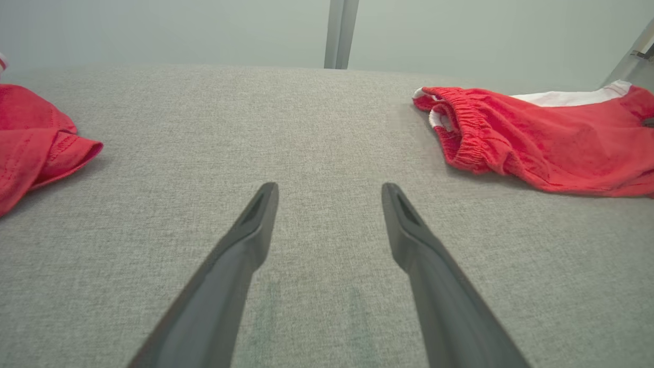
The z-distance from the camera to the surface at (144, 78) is 27.8 cm.
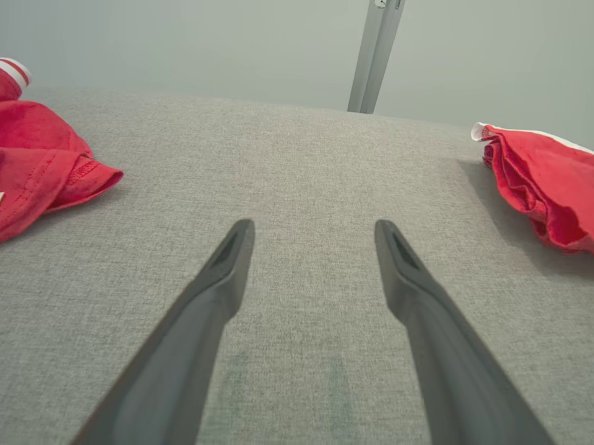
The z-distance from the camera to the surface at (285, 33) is 56.2 cm.
